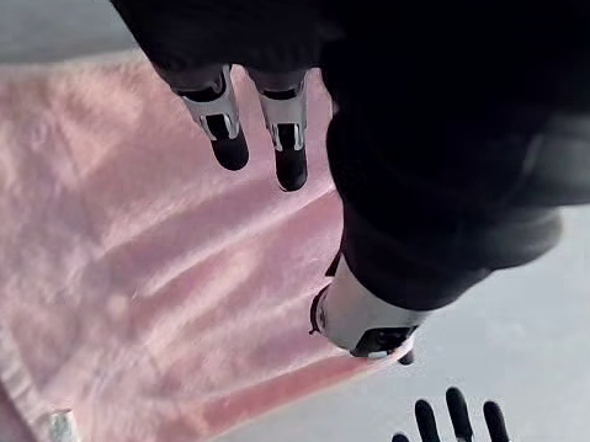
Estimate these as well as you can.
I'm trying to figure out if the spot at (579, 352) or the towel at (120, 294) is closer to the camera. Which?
towel at (120, 294)

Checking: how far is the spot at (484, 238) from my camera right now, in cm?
6.4

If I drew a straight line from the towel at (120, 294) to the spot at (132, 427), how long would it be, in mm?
114

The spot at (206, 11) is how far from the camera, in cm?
7.6

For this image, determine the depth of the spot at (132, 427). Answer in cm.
29.9

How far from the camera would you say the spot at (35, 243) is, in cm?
24.5

